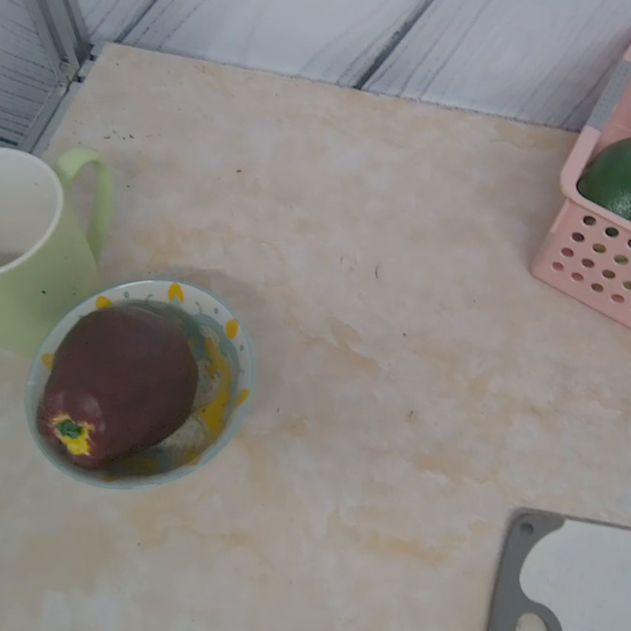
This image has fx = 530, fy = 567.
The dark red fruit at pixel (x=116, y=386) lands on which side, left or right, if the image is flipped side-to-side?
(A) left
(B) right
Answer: (B)
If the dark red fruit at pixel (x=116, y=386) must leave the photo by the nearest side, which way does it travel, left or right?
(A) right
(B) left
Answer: (B)
